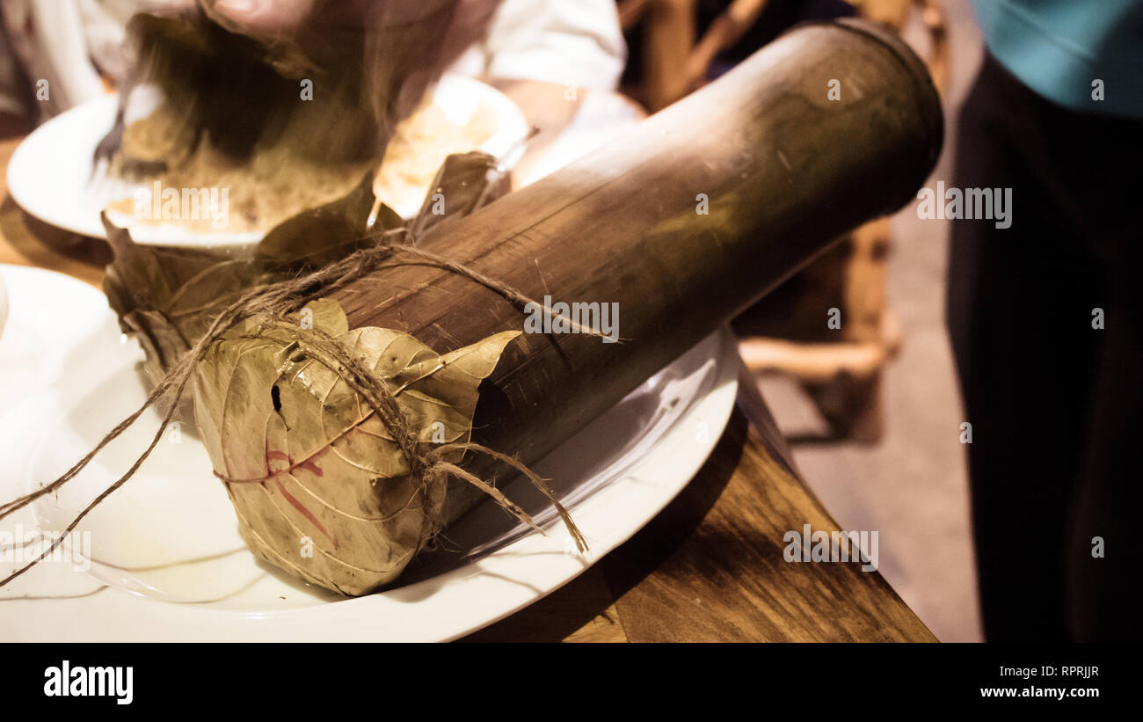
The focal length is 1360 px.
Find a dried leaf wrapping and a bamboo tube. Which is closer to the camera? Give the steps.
Dried leaf wrapping: pixel (331, 443), depth ≈ 43.9 cm
Bamboo tube: pixel (664, 231), depth ≈ 52.0 cm
Comparison: 43.9 < 52.0
Closer: dried leaf wrapping
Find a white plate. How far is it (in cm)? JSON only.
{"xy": [86, 125], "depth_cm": 66.8}
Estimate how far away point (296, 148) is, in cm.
57.6
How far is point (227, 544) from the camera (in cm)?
49.9
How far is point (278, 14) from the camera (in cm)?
53.3
